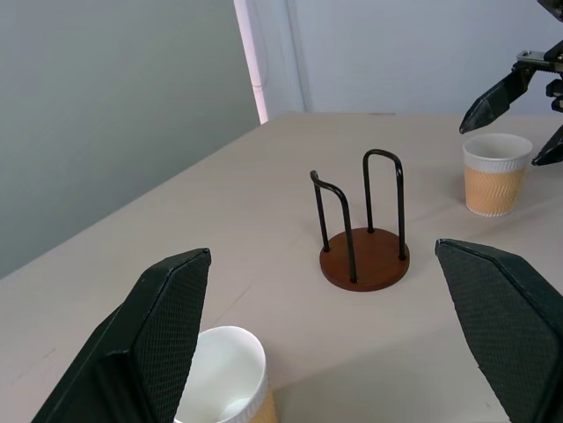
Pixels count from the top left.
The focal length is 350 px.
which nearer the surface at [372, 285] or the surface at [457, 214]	the surface at [372, 285]
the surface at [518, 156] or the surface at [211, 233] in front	the surface at [518, 156]
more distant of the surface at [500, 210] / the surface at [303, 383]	the surface at [500, 210]
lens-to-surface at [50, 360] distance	35 centimeters
